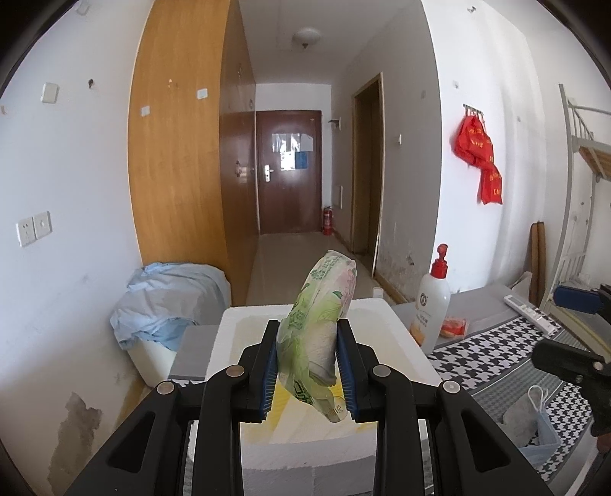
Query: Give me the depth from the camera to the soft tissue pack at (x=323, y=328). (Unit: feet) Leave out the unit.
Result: 0.3
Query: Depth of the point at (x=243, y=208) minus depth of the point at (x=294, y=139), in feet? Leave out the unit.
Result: -4.1
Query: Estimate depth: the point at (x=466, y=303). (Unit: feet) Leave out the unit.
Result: 1.6
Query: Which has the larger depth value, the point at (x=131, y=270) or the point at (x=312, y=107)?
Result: point at (x=312, y=107)
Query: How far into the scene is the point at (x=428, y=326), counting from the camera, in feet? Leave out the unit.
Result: 1.1
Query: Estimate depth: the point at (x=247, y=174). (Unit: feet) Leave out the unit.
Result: 7.6
